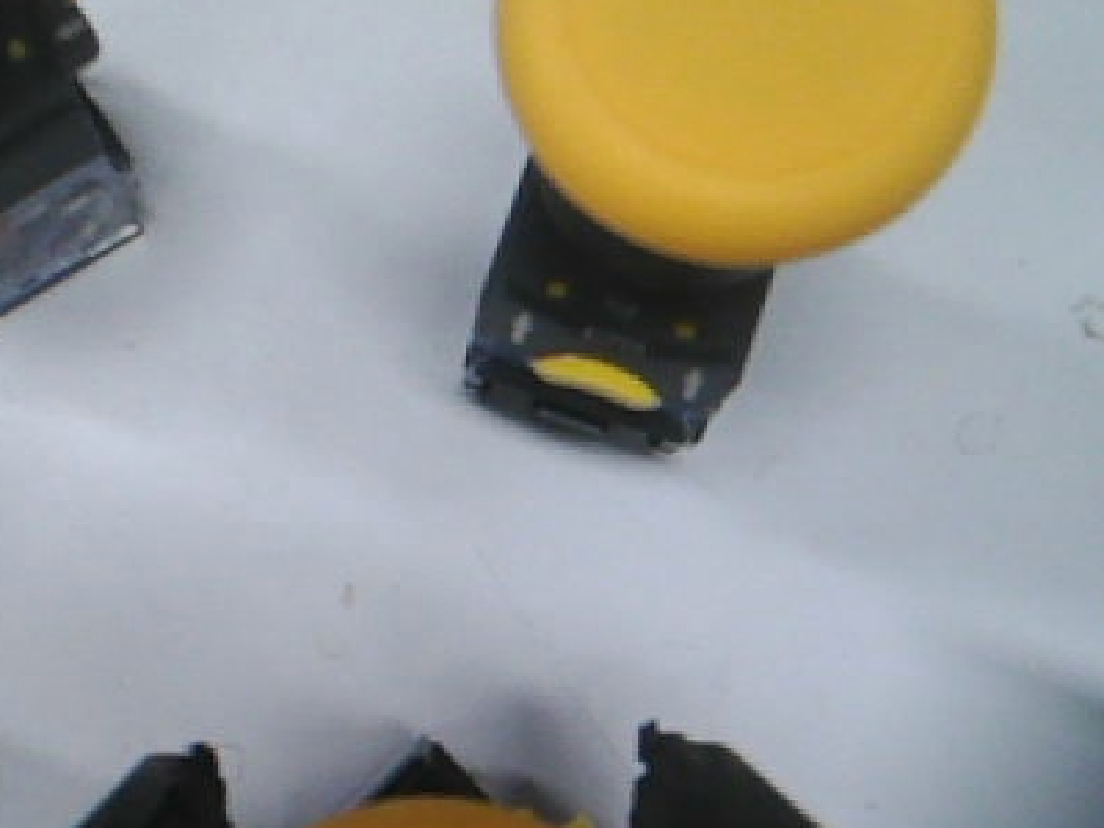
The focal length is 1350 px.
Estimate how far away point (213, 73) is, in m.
0.182
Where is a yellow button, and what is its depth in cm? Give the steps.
Location: (743, 92)
Endpoints: (509, 95), (983, 95)
Size in pixels = 983 - 509 = 474 px
Actual size ≈ 3.6 cm
Distance = focal length · actual size / size in pixels = 1350 · 3.6 / 474 = 10.3 cm
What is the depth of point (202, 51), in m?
0.182
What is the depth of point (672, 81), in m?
0.102
